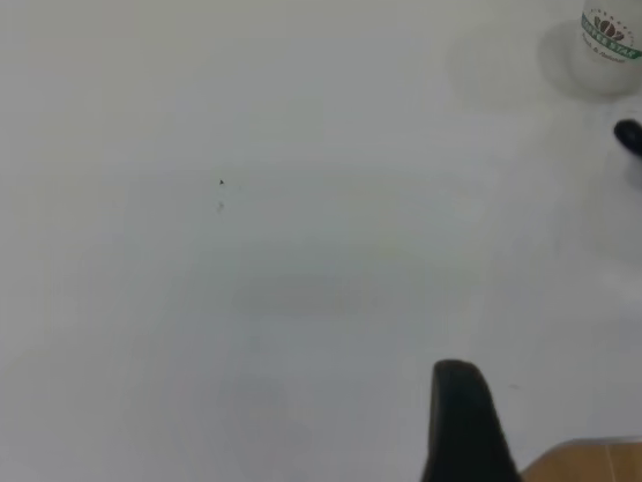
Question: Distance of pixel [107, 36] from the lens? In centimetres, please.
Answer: Its depth is about 62.5 cm.

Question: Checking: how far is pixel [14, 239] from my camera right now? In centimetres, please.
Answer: 53.7 cm from the camera.

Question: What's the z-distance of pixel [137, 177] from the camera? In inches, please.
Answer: Somewhere near 22.1 in.

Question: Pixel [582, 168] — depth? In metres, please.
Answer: Looks like 0.557 m.

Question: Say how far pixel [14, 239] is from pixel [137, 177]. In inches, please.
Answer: Around 4.0 in.

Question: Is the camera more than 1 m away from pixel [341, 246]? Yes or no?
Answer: no

